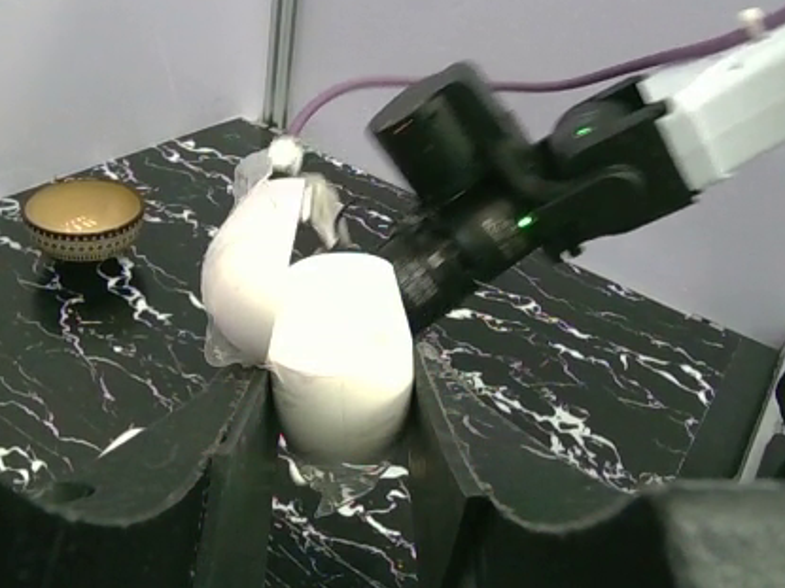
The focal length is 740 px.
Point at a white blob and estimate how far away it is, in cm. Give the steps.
Position in the image: (341, 358)
Endpoints: (267, 357), (413, 357)
Apparent size = 413 − 267 = 146 px
Actual size ≈ 2.4 cm
Depth = focal length × actual size / apparent size = 740 × 2.4 / 146 = 12.2 cm
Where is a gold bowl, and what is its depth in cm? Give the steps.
Position in the image: (86, 218)
Endpoints: (23, 220), (142, 220)
Apparent size = 142 − 23 = 119 px
Actual size ≈ 10.4 cm
Depth = focal length × actual size / apparent size = 740 × 10.4 / 119 = 64.7 cm
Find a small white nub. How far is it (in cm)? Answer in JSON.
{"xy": [753, 17], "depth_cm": 37.9}
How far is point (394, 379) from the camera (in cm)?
11.7
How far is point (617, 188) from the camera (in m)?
0.384
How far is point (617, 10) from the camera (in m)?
0.769
